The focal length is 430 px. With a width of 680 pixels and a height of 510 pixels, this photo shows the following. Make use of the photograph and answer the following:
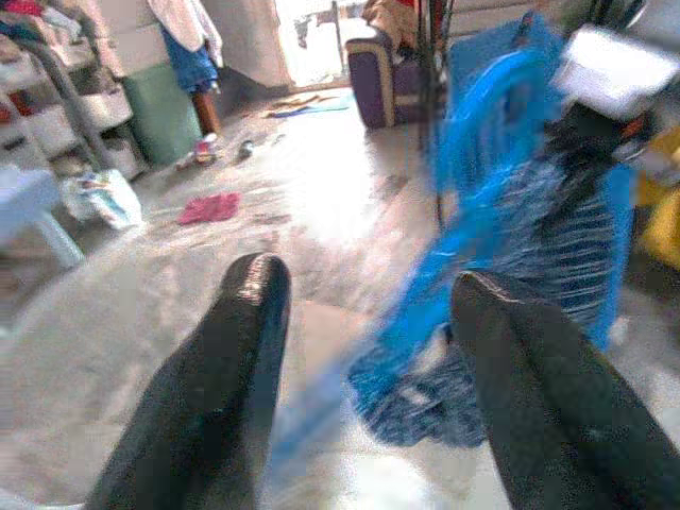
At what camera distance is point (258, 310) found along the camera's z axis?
0.238 feet

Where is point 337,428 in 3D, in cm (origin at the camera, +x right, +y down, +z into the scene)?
(-1.8, 39.7, 97.2)

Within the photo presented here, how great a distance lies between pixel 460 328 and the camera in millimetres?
95

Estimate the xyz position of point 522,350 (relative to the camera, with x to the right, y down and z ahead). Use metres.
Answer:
(0.028, 0.015, 0.069)

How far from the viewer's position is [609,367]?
6.4 cm

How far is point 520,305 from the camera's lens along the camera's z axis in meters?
0.077

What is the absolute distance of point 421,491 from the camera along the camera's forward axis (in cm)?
85.6

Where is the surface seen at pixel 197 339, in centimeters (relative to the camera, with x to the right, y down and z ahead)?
(-2.3, 1.3, 6.7)

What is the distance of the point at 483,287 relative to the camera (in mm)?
87

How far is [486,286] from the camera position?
87 mm

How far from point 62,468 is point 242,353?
1210 mm

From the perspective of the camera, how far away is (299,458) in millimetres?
930

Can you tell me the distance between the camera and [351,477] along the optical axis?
890 millimetres
